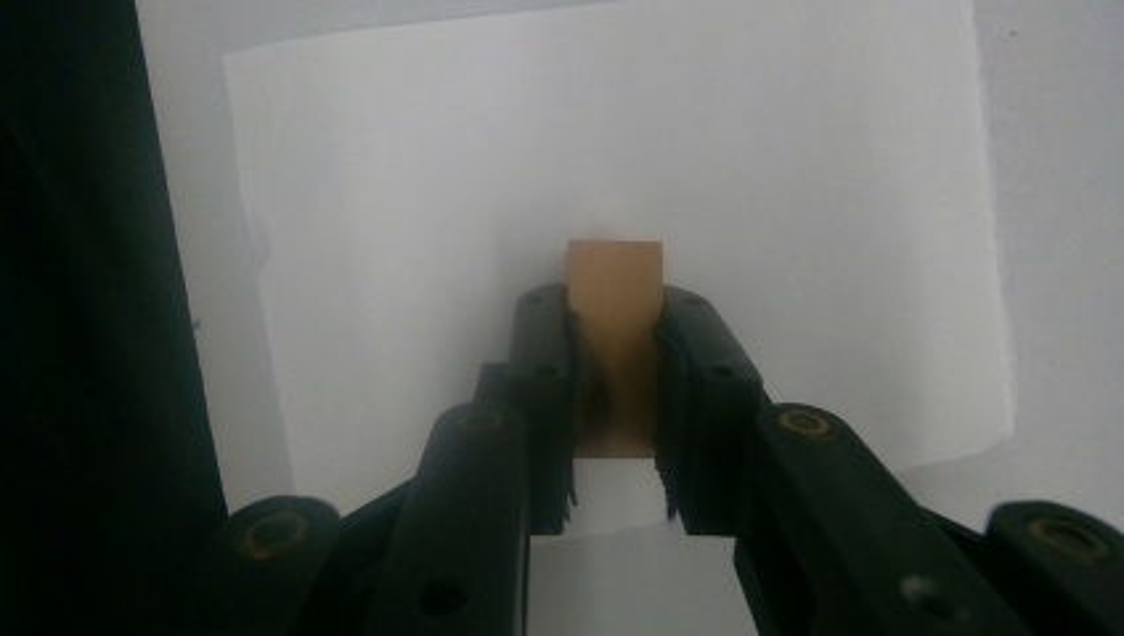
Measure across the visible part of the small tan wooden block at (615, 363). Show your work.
True size ≈ 3.4 cm
Opposite edges: (615, 242), (615, 457)
Apparent size = 457 - 242 = 215 px
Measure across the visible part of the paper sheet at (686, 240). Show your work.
True size ≈ 14.7 cm
Opposite edges: (262, 271), (992, 219)
Apparent size = √((992 - 262)² + (271 - 219)²) = 732 px
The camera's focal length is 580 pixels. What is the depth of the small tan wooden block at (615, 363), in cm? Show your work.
Distance = focal length × true size / apparent size = 580 × 3.4 / 215 = 9.2 cm
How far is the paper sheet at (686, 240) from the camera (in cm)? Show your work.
Distance = focal length × true size / apparent size = 580 × 14.7 / 732 = 11.6 cm
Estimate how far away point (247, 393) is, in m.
0.111
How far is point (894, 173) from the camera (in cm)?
11.7
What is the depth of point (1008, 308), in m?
0.120
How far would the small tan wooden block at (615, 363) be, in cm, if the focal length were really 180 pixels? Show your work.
Distance = focal length × true size / apparent size = 180 × 3.4 / 215 = 2.8 cm
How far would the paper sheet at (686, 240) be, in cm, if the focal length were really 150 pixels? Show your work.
Distance = focal length × true size / apparent size = 150 × 14.7 / 732 = 3.0 cm
